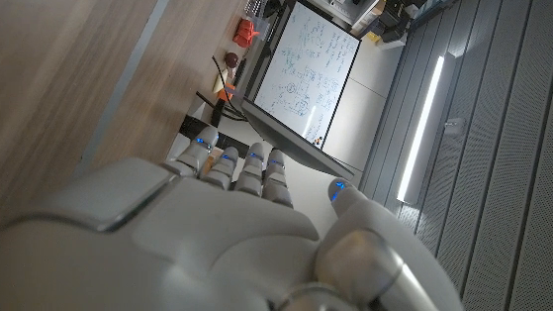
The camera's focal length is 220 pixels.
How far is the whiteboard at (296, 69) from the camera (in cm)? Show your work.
Real size ≈ 71.0 cm
Opposite edges: (272, 59), (341, 87)
Size in the image = sqrt((341 - 272)^2 + (87 - 59)^2) = 74 px
Depth = focal length * real size / size in the image = 220 * 71.0 / 74 = 211.1 cm
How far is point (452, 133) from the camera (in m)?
1.590
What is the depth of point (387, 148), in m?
2.205
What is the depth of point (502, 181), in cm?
121.4
